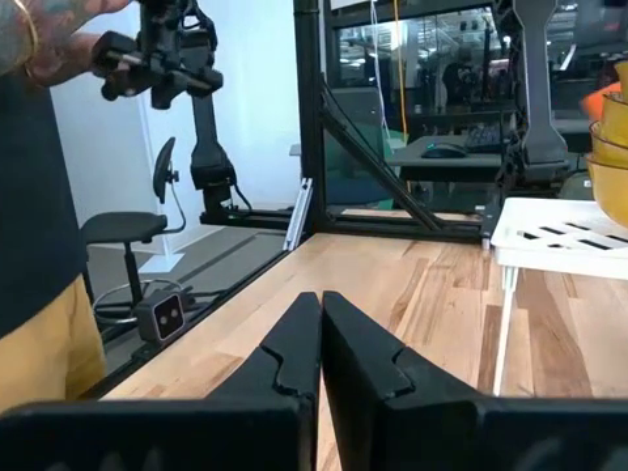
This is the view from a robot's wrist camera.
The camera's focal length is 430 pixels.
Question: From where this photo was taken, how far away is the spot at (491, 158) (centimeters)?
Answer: 117.1 centimeters

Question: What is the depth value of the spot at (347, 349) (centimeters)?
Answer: 7.5 centimeters

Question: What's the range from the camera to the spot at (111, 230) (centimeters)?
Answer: 191.4 centimeters

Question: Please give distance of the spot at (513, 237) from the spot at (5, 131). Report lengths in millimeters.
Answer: 456 millimeters

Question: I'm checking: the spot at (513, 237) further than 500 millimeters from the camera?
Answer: Nope

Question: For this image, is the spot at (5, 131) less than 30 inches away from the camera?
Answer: Yep

